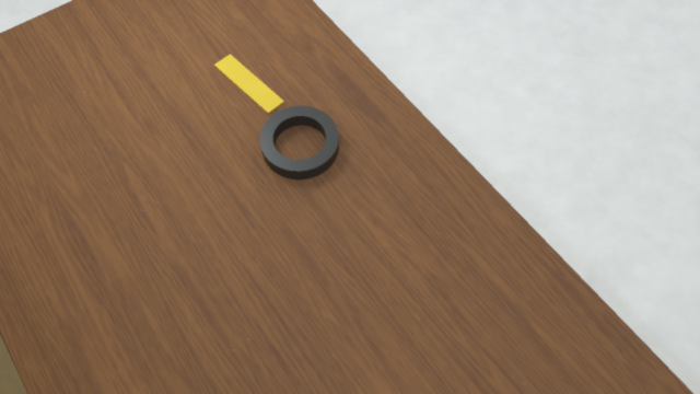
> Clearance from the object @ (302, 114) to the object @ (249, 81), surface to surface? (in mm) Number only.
21
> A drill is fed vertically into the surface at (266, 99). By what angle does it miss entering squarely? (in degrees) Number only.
0
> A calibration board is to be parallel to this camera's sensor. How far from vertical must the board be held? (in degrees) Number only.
61
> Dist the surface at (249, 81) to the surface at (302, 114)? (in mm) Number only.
118
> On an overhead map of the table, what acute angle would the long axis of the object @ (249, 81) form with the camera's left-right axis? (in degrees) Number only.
46
